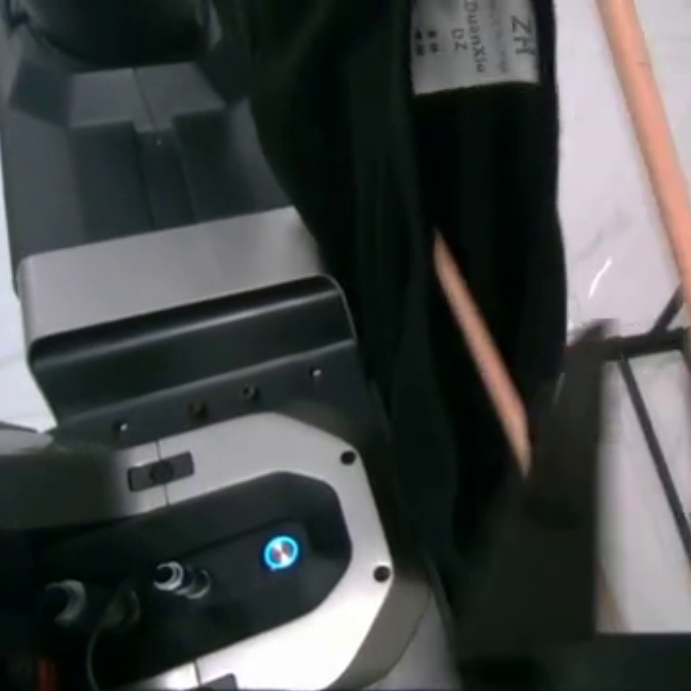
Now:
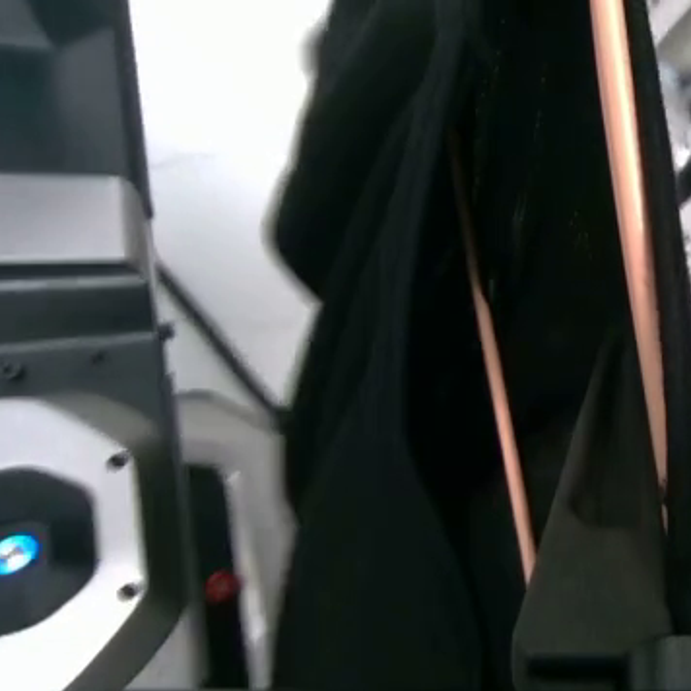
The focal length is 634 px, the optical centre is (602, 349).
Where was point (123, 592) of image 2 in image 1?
[377, 573]
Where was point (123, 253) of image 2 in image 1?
[314, 271]
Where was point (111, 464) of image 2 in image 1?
[343, 462]
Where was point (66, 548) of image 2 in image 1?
[322, 540]
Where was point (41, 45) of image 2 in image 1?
[219, 107]
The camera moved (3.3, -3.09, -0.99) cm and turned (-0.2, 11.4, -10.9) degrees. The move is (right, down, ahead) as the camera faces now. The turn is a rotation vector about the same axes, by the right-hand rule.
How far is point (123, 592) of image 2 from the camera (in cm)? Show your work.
Same point in image 1: (377, 573)
Lens distortion: too large to triangulate
Estimated depth ~ 28.2 cm
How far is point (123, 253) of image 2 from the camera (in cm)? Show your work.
Same point in image 1: (314, 271)
Lens distortion: too large to triangulate
Estimated depth ~ 31.9 cm
